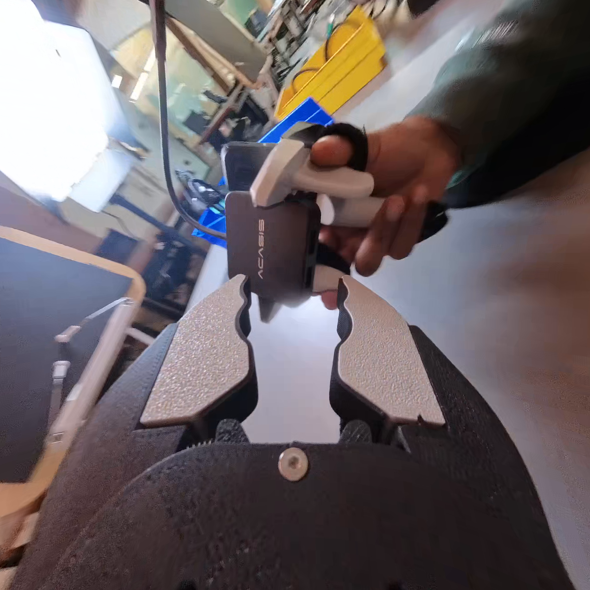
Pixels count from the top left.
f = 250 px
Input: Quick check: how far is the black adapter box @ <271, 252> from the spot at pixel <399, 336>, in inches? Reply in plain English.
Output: The estimated distance from the spot at pixel <399, 336> to the black adapter box @ <271, 252> is 3 in.
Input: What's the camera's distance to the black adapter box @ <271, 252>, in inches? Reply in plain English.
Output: In this image, the depth of the black adapter box @ <271, 252> is roughly 6 in.
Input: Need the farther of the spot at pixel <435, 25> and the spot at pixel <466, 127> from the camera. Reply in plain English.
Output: When the spot at pixel <435, 25> and the spot at pixel <466, 127> are compared by camera distance, the farther is the spot at pixel <435, 25>.
